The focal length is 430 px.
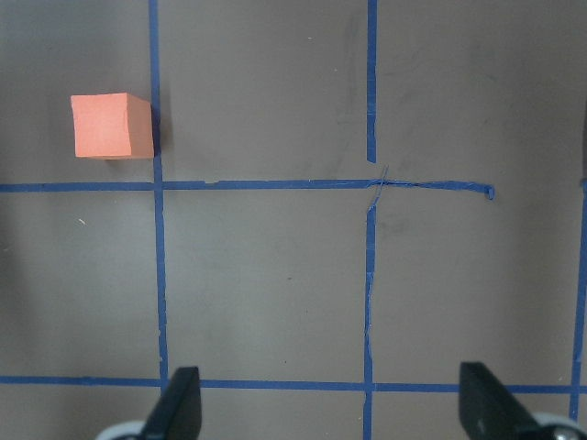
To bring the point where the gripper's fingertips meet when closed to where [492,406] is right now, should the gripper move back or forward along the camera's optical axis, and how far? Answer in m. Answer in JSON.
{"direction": "back", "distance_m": 0.040}

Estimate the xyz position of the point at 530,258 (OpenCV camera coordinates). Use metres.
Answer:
(0.264, 0.042, 0.476)

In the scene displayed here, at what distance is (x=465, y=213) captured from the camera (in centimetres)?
47.4

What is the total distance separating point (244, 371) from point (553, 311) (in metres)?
0.362

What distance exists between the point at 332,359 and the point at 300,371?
0.133 feet

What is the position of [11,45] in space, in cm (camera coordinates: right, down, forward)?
(-32.1, -20.0, 47.9)

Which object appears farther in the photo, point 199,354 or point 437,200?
point 199,354

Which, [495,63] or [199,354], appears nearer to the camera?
[495,63]

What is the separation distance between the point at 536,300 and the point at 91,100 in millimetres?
522

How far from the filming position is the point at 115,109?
0.422 meters

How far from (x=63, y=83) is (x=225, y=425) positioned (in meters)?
0.442

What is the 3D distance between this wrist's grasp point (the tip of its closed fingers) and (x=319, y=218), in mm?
328

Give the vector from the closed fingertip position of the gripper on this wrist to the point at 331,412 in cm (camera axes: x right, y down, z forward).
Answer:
(3.1, 16.8, 34.4)

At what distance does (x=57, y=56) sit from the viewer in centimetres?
47.8

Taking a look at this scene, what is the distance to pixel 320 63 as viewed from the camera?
0.465 metres

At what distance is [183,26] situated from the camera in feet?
1.536

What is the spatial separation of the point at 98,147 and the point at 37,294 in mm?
212

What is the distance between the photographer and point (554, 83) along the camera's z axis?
45.5cm

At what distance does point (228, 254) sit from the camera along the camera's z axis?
491mm

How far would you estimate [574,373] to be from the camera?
0.486 meters

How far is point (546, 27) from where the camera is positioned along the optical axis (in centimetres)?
45.0

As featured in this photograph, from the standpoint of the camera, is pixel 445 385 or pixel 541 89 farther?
pixel 445 385

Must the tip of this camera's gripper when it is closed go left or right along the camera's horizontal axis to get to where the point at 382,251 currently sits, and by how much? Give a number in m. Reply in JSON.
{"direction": "right", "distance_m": 0.088}

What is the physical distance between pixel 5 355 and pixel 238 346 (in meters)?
0.288

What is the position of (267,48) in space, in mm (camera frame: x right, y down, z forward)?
(-30, -190, 466)
